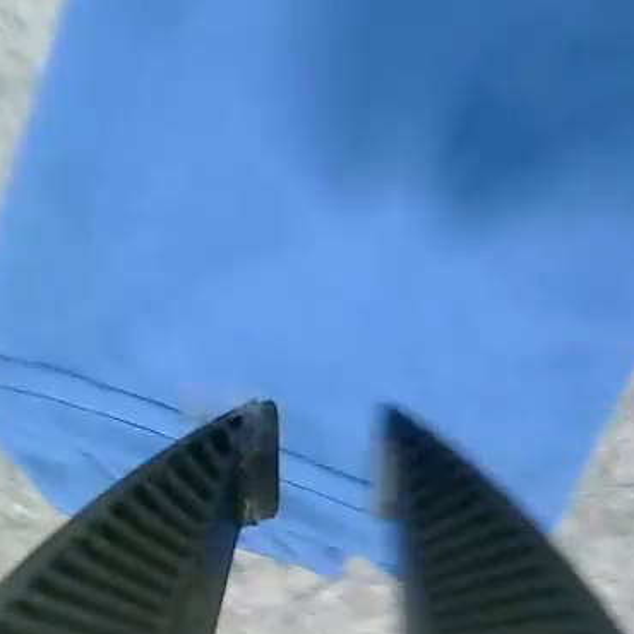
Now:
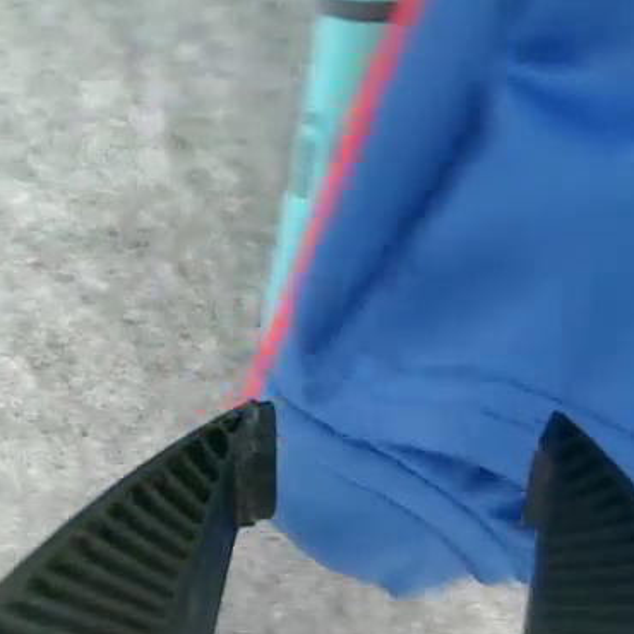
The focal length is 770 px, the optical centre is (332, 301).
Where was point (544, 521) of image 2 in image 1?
on the gripper
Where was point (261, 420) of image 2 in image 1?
on the gripper
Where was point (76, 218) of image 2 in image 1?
out of view
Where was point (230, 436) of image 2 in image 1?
on the gripper
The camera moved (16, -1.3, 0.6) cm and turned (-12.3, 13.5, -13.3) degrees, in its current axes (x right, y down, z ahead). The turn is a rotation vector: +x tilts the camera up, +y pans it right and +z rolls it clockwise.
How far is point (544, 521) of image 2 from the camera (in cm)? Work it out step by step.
In image 1: it moves with the camera, so can't triangulate
Depth ≈ 10.2 cm
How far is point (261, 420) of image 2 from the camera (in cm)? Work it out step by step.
In image 1: it moves with the camera, so can't triangulate
Depth ≈ 12.7 cm
